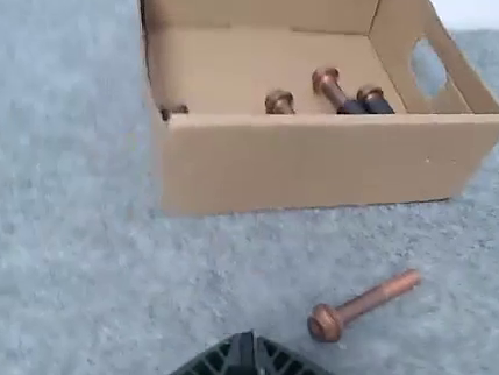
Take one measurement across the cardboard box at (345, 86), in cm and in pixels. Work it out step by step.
Physical size ~ 20.6 cm
Endpoints: (151, 98), (479, 78)
Size in the image = sqrt((479 - 151)**2 + (98 - 78)**2) = 329 px
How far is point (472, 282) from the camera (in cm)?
31.0
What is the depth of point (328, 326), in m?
0.255
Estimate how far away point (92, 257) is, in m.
0.266
